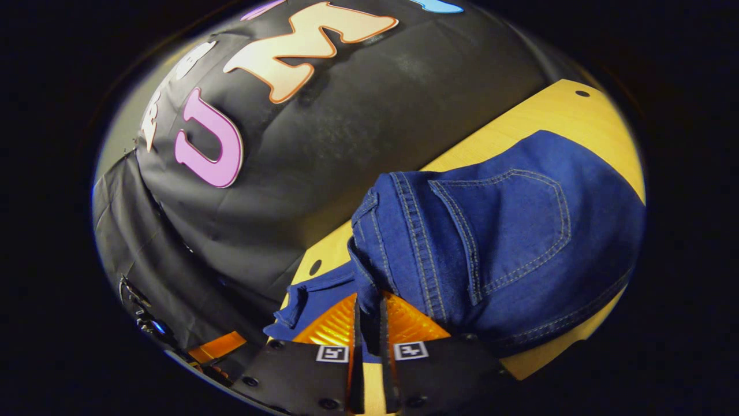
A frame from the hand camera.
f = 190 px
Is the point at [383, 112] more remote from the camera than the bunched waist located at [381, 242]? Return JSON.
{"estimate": true}
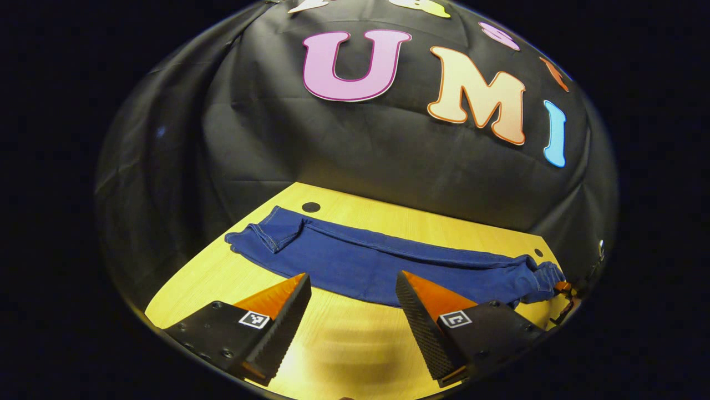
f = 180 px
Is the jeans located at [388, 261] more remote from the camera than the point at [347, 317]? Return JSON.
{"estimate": true}
